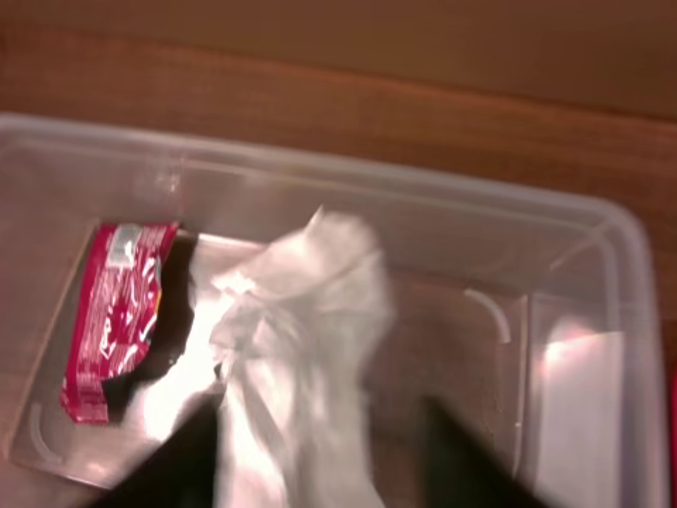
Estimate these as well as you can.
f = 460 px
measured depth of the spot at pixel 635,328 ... 18 centimetres.
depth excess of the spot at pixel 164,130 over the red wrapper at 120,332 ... 8 centimetres.
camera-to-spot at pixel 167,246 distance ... 28 centimetres.
